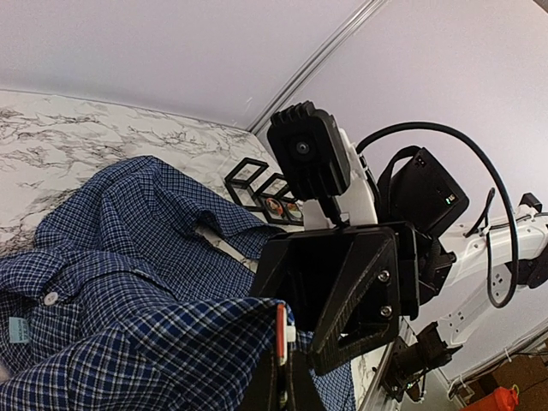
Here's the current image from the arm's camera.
If only the right half of the picture were kept, would the white button at <52, 297> be cropped out?
Answer: yes
If the gripper shifted slightly left, as seen from its camera, would its distance to the white button at <52, 297> become larger or smaller?
Answer: smaller
If a marble started at the garment at <177, 348> and rolled straight toward the right edge of the photo, would it cross the photo's centre line?
Answer: yes
